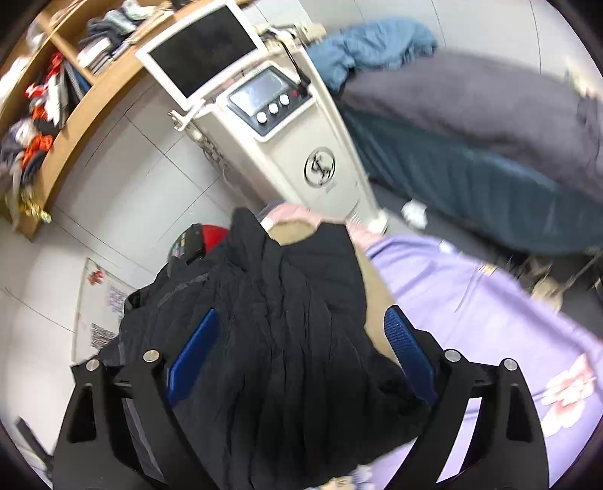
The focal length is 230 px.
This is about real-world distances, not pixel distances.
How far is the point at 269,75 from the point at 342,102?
42.4cm

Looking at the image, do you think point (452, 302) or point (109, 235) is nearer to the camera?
point (452, 302)

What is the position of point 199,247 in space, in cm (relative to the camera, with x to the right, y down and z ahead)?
(-51.2, -0.4, 110.4)

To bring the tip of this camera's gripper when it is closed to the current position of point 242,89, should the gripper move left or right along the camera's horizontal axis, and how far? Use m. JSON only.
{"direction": "left", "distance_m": 0.185}

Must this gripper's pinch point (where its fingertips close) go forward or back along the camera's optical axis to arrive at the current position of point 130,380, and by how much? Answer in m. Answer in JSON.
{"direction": "back", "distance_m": 0.077}

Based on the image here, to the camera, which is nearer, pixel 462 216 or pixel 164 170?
pixel 462 216

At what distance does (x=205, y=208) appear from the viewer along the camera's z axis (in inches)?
49.90

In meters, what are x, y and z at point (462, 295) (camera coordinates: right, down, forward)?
(0.248, 0.072, 0.287)

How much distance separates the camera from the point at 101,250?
3.400 ft

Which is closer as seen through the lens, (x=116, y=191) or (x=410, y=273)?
(x=410, y=273)

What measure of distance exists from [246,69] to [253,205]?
61.2 cm

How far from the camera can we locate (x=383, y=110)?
0.742m

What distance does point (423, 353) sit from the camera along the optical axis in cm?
7.2

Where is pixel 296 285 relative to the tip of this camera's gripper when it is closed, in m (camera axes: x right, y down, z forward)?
(-0.005, -0.001, 0.092)

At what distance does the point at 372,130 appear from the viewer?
87.9 centimetres

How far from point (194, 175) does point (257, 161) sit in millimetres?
653

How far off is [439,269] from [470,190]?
0.523 meters

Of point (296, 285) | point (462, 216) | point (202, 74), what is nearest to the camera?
point (296, 285)

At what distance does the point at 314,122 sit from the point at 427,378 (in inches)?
30.91

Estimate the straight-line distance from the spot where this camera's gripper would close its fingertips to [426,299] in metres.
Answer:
0.264

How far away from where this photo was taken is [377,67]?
0.774 metres

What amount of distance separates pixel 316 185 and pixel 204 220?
79.4 cm

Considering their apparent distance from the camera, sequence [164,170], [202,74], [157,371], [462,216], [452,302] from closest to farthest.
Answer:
[157,371], [452,302], [202,74], [462,216], [164,170]

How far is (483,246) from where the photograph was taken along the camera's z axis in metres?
0.773

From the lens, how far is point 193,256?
1056mm

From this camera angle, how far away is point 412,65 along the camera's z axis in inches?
27.34

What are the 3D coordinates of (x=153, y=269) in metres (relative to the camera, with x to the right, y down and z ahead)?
(-0.969, 0.142, 1.315)
